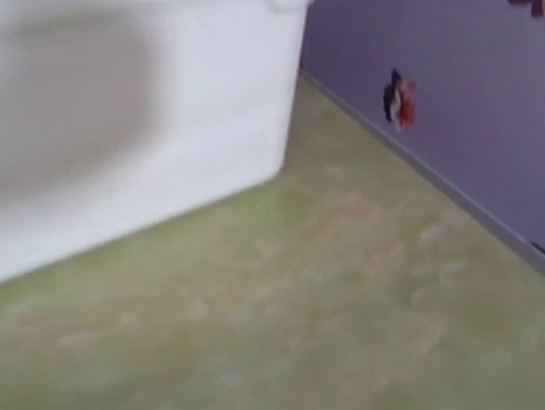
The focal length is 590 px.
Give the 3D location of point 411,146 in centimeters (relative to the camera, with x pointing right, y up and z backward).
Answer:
(10.7, 4.5, -45.1)

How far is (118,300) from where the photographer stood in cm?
26.0

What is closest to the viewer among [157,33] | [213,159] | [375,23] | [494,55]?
[157,33]

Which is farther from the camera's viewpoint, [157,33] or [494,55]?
[494,55]

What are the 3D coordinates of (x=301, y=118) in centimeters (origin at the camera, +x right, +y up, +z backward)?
(2.0, 5.8, -39.2)

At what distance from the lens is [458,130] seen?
1.322 ft

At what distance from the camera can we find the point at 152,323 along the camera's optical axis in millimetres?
250

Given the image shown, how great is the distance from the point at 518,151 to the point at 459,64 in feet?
0.231

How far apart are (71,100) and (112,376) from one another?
0.354ft

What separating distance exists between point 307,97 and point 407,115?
0.084m

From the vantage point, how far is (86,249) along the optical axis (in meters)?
0.279

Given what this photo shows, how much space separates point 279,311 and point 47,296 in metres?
0.103

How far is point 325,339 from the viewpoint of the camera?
0.246 m

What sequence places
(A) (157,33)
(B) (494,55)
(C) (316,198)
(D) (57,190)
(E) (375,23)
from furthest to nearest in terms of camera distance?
(E) (375,23), (B) (494,55), (C) (316,198), (D) (57,190), (A) (157,33)

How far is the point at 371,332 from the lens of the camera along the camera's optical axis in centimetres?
25.0

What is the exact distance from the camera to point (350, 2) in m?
0.470

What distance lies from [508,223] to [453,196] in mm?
41

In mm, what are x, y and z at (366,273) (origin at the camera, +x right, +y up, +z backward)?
(44, -32, -278)

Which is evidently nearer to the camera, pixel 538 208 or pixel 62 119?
pixel 62 119

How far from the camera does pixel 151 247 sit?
28.7 cm

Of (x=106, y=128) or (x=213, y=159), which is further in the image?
(x=213, y=159)

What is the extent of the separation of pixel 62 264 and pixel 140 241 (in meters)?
0.038

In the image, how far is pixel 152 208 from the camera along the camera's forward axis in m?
0.285
